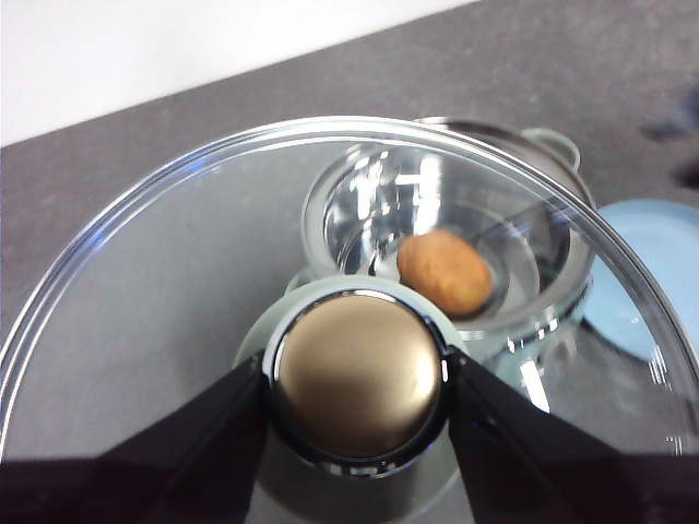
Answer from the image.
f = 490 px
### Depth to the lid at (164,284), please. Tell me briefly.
Roughly 530 millimetres from the viewpoint.

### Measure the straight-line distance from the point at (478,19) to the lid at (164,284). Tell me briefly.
670 millimetres

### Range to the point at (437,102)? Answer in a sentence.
The point at (437,102) sits about 717 millimetres away.

